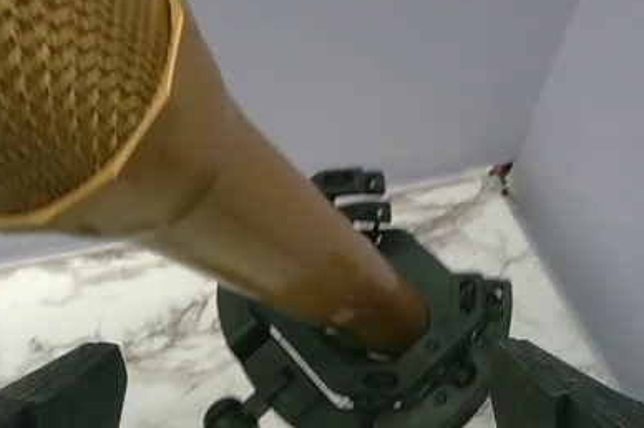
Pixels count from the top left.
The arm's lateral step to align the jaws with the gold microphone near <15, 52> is 30 millimetres left.
